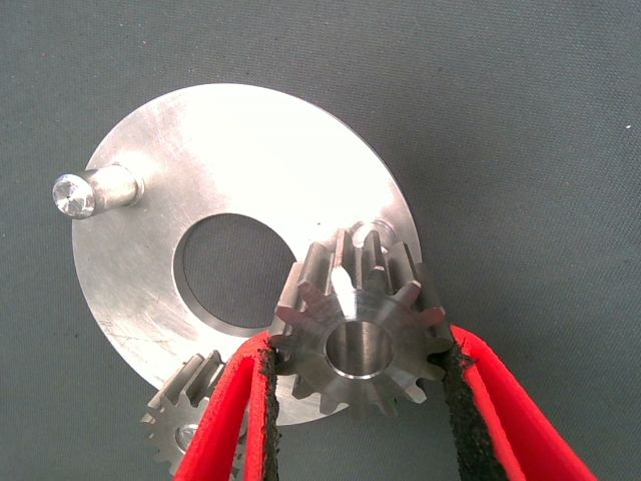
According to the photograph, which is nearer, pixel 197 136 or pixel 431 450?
pixel 197 136

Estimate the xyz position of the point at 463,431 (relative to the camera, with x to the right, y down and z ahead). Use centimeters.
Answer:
(2.8, 3.7, 7.7)

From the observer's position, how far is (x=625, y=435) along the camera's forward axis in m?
0.152

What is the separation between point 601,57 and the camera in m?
0.114

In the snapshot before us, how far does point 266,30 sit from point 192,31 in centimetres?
2.6

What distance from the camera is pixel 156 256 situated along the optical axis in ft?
0.503

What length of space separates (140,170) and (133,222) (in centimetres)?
2.1

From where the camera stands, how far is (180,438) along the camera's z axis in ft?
0.464

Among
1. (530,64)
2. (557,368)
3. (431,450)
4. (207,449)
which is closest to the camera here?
(207,449)

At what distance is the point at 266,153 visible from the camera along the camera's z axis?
0.437 feet

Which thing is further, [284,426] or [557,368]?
[284,426]

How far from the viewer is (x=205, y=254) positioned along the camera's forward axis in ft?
0.503

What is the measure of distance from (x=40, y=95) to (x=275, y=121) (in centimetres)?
9.4

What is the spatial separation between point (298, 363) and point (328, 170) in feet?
0.226

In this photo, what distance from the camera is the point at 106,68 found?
13.7 centimetres

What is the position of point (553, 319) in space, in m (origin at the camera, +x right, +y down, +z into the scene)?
(0.085, 0.026, 0.141)

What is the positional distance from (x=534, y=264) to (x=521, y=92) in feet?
0.190

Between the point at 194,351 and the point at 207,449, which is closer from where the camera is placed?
the point at 207,449

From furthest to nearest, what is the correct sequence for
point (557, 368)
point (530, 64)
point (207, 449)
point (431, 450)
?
point (431, 450) → point (557, 368) → point (530, 64) → point (207, 449)

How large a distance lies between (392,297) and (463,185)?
6.8 centimetres

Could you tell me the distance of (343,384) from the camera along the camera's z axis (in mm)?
88

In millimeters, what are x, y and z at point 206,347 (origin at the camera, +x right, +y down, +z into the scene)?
(-49, 42, 163)

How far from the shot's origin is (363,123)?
12.9 centimetres
